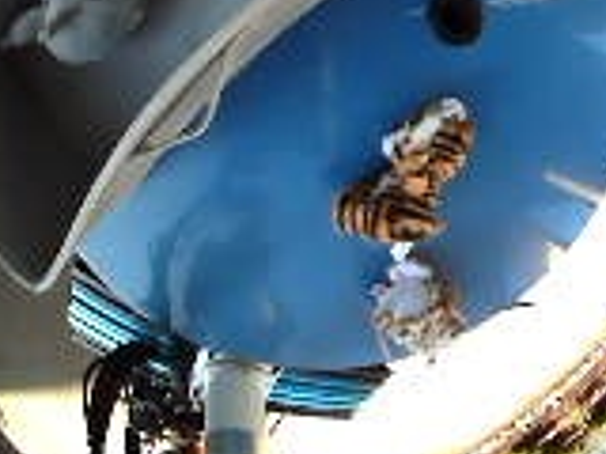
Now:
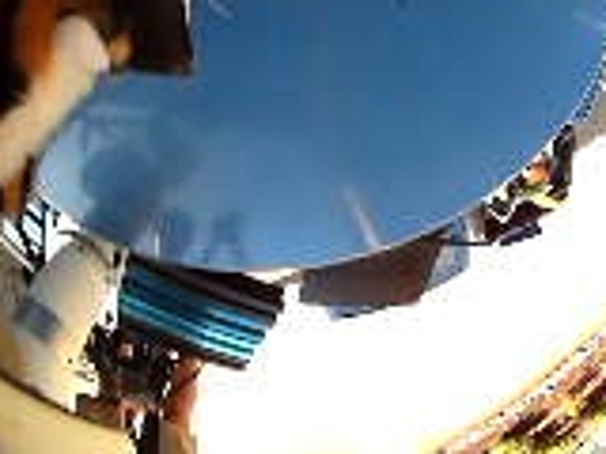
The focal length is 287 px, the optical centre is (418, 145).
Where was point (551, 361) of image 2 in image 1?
[557, 373]
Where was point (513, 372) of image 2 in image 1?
[520, 390]
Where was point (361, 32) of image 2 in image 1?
[474, 220]
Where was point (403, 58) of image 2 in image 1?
[495, 228]
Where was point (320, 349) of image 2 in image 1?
hidden
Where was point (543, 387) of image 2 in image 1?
[551, 399]
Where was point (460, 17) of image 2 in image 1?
[529, 191]
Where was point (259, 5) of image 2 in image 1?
hidden
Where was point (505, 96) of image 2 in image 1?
[549, 228]
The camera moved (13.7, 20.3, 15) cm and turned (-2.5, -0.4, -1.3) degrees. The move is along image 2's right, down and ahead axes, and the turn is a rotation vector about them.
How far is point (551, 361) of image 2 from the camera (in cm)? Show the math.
Match in image 1: (557, 373)
Lens distortion: too large to triangulate
Depth by eye ≈ 297.9 cm
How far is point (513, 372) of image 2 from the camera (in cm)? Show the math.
Match in image 1: (520, 390)
Lens distortion: too large to triangulate
Depth by eye ≈ 256.4 cm
